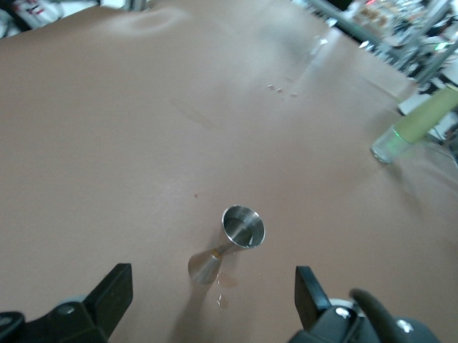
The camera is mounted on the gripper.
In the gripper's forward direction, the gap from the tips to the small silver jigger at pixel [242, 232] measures 137 mm.
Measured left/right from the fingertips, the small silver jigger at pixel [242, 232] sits 22 mm right.
